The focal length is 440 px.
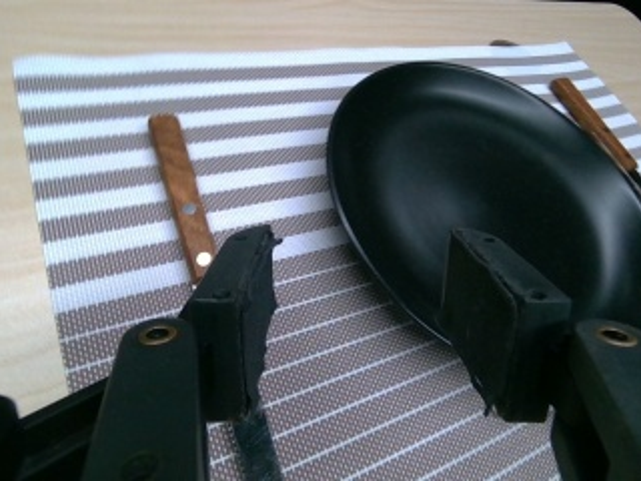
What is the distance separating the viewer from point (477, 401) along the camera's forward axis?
206 millimetres

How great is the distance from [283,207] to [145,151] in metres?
0.08

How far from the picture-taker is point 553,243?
0.861 feet

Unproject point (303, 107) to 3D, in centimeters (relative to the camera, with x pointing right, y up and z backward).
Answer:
(-1.1, 8.4, -27.3)

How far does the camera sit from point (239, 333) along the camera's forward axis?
7.6 cm

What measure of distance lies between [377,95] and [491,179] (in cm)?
9.0

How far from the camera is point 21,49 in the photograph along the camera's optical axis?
0.24 m

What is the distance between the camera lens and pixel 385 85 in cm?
26.9

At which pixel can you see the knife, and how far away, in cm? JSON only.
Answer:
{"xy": [181, 197], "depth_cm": 20.6}

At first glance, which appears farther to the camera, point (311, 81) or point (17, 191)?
point (311, 81)

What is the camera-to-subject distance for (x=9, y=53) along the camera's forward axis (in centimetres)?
23.2

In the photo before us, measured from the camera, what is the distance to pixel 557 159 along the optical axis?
11.47 inches

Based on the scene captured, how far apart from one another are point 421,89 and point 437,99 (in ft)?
0.04

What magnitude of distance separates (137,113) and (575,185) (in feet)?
0.90

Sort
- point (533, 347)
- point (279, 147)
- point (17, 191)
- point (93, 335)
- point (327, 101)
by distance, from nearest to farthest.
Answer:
point (533, 347) < point (93, 335) < point (17, 191) < point (279, 147) < point (327, 101)

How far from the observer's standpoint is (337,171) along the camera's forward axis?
221 millimetres

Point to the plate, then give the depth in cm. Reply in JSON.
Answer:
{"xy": [491, 189], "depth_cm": 27.1}

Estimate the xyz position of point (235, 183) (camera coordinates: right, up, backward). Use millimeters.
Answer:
(-45, 30, -230)

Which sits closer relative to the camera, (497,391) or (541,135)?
(497,391)
